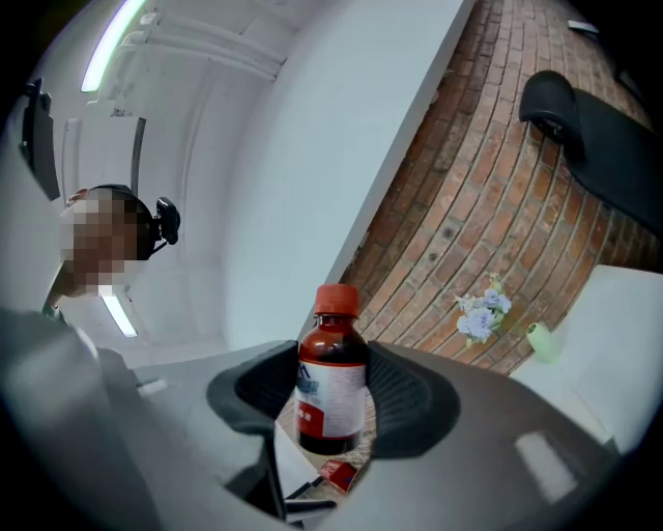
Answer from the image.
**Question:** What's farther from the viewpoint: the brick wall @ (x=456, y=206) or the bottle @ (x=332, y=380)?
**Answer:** The brick wall.

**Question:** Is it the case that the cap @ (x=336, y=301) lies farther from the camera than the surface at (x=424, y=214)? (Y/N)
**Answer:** N.

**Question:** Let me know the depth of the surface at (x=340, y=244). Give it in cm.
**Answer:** Roughly 50.9 cm.

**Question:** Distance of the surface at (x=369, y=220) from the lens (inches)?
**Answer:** Roughly 20.4 in.

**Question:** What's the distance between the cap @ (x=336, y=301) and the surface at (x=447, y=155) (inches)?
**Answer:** Roughly 23.2 in.

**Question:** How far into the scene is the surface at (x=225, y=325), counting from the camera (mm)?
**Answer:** Roughly 2136 mm.

